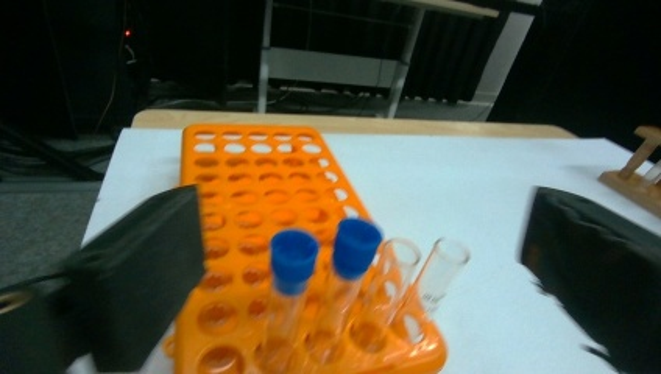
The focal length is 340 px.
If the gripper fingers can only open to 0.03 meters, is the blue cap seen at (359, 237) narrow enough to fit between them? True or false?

true

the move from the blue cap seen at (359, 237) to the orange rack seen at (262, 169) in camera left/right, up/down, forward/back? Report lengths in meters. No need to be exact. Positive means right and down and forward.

(-0.06, -0.03, 0.14)

